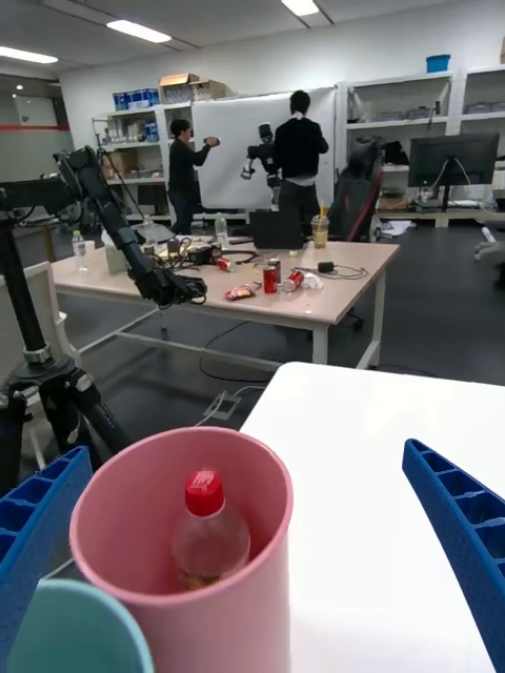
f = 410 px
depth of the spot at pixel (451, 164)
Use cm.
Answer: 305.6 cm
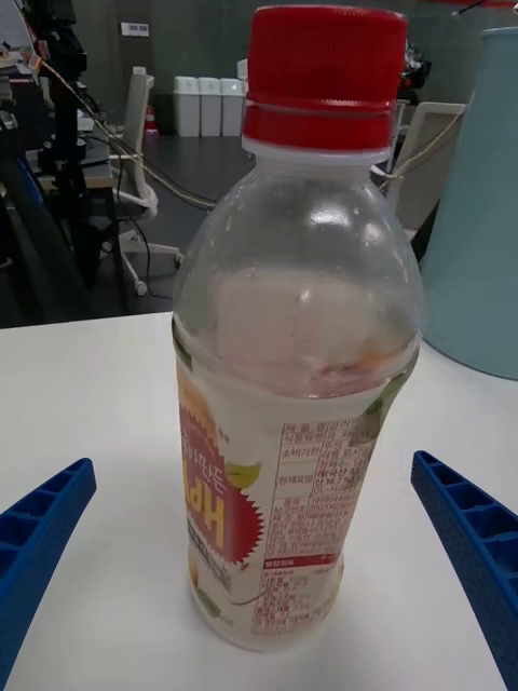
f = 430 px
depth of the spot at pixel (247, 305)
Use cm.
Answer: 9.0 cm
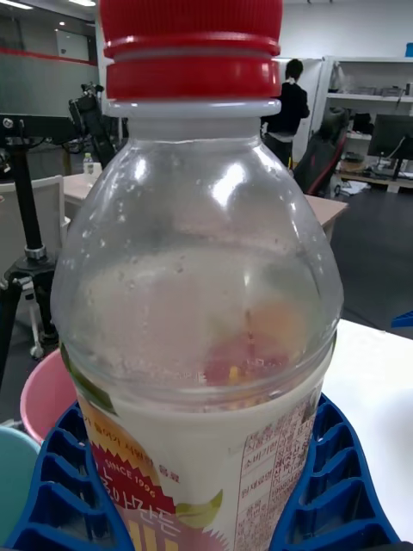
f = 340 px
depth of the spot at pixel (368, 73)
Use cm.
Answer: 517.5 cm
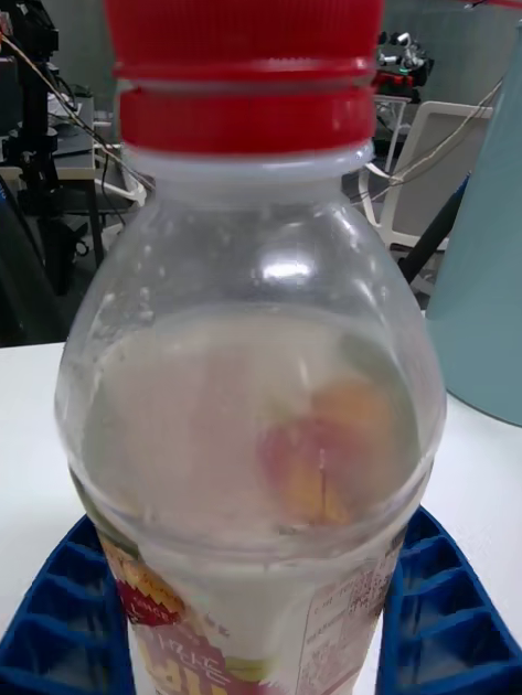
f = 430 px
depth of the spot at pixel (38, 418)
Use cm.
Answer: 26.7 cm
